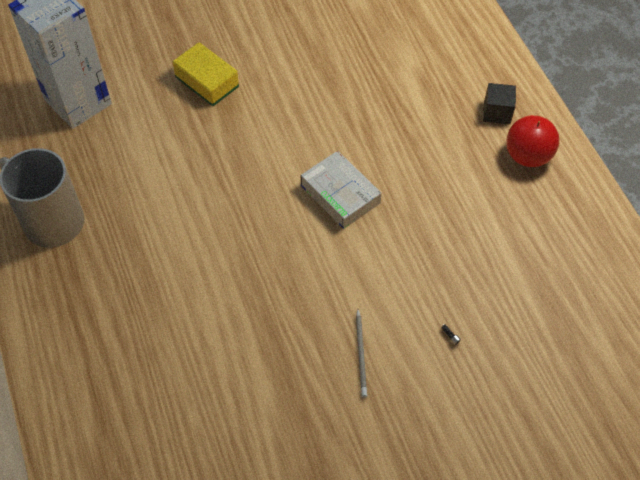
Find the distance between the box at (62, 57) and the camera. Report lengths in m. A rough figure will do. 1.2 m from the camera.
Which has the lower depth value, the sponge at (206, 74) or the pen at (361, 355)? The pen is nearer.
distance camera the mug at (49, 211)
Report lengths in m. A rough figure will do. 1.2 m from the camera.
Please report the distance between the lens and the surface at (533, 136). Report lengths in m. A rough figure will do. Close to 1.3 m.
the depth at the surface at (522, 295)? Report lengths in m. A rough figure will do. I'd say 1.2 m.
depth of the surface at (81, 196)
Report lengths in m. A rough figure will do. The camera is 1.3 m from the surface at (81, 196).
distance camera the surface at (134, 267)
Report lengths in m. A rough figure will do. The camera is 1.2 m from the surface at (134, 267).
